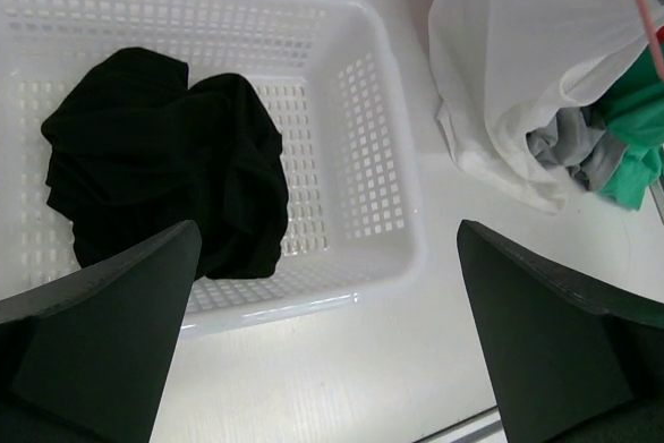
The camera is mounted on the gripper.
- Report the distance the white basket at x=381, y=114 lies ahead of the fingertips along the gripper's heading. Use a full sentence.
- Along the gripper's pointing direction, the white basket at x=381, y=114 lies ahead of the fingertips by 21.3cm.
- Is the black garment at x=160, y=171 to your left, gripper-wise? Return a boolean.
- True
- find the forward offset of the black garment at x=160, y=171 from the fingertips along the tool axis
Use a full sentence.
- The approach depth from the fingertips to the black garment at x=160, y=171 is about 10.9cm.
- Estimate the left/right move needed to align the gripper with the white basket at x=381, y=114. Use a full sentence.
- The left-right offset of the white basket at x=381, y=114 with respect to the end effector is 4.5cm right.
